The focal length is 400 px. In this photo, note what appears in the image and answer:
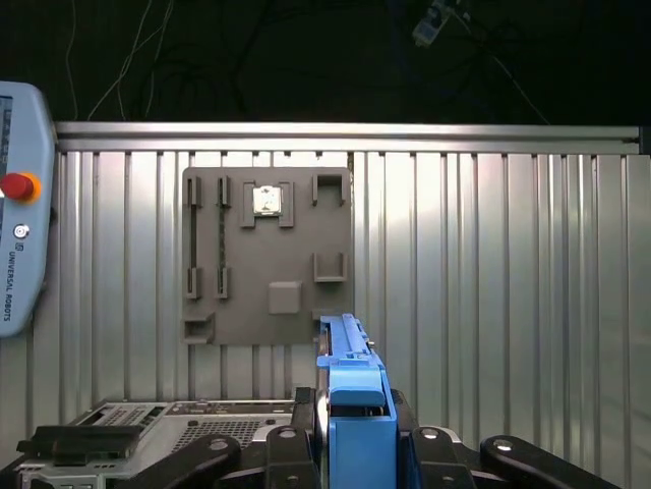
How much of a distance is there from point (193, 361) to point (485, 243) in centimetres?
39.6

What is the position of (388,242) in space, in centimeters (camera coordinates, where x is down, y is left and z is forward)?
(-0.9, -7.9, 50.8)

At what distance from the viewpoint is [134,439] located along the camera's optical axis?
0.36 meters

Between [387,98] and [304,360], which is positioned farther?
[387,98]

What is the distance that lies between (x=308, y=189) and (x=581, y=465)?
0.50 metres

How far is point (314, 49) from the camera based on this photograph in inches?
52.79

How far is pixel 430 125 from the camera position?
512 millimetres

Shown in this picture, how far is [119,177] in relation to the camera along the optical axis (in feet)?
1.63

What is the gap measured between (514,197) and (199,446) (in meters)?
0.51

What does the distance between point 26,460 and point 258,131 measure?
1.330 feet

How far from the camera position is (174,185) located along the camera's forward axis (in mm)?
500

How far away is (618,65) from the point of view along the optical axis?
1.39 metres

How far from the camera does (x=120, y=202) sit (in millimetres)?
497

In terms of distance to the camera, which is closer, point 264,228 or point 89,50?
point 264,228

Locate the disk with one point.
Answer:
[344, 350]

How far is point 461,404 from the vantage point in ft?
1.67

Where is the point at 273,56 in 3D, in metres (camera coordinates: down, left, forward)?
(-0.645, 0.176, 1.337)

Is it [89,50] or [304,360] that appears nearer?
[304,360]
